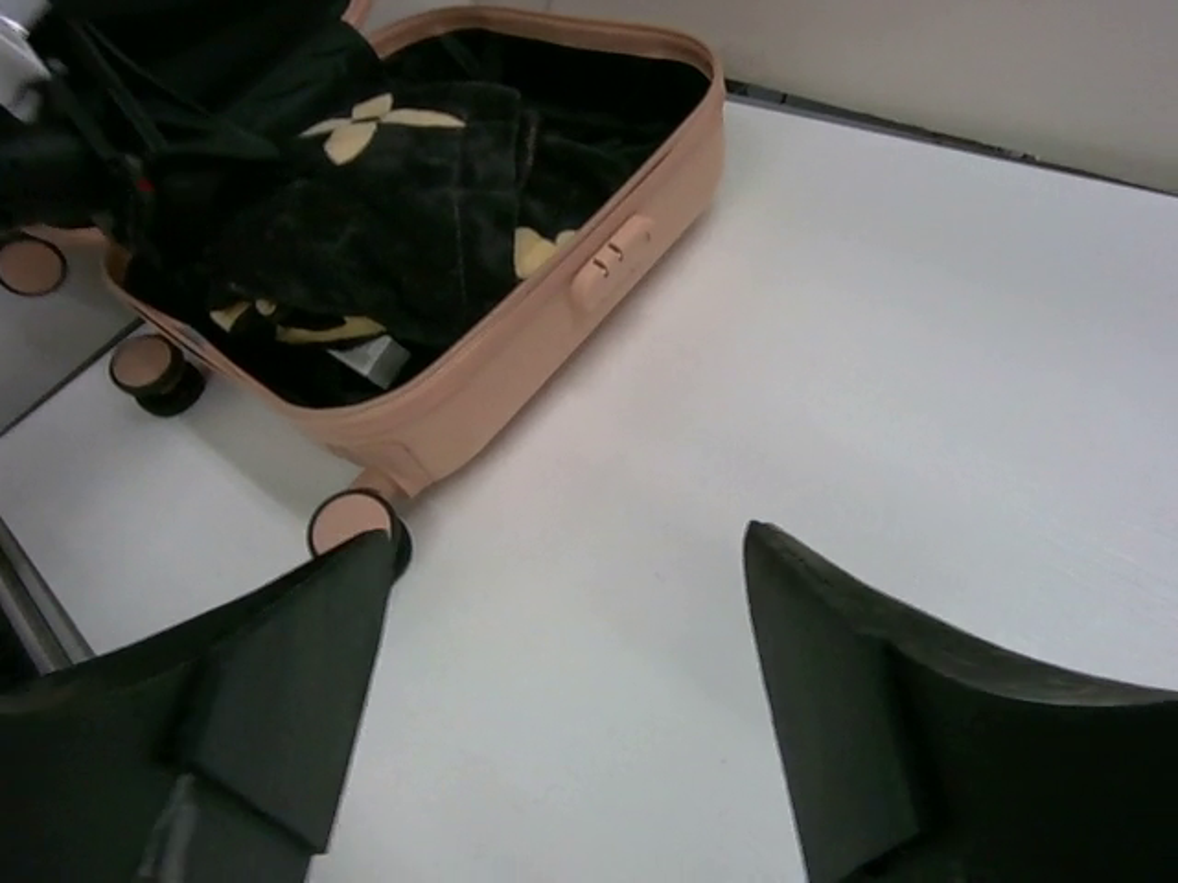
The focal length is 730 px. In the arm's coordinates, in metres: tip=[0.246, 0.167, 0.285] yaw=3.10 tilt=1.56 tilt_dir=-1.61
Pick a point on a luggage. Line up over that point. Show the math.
Luggage: at (415, 433)
Spot straight below the gripper: (702, 825)
Error right in the picture ≈ -0.136 m
Error up in the picture ≈ 0.192 m
Picture right, in the arm's axes = (cos(yaw), sin(yaw)) = (cos(3.10), sin(3.10)) = (-0.999, 0.042)
Picture up, in the arm's axes = (-sin(yaw), cos(yaw)) = (-0.042, -0.999)
Move = error right * picture right + error up * picture up = -0.136 * (-0.999, 0.042) + 0.192 * (-0.042, -0.999) = (0.128, -0.198) m
Goal = tip + move = (0.246, 0.167) + (0.128, -0.198) = (0.374, -0.031) m
Distance to move = sqrt(0.128^2 + (-0.198)^2) = 0.236 m
Already lined up (within 0.02 m)? 0.236 >= 0.02, so no
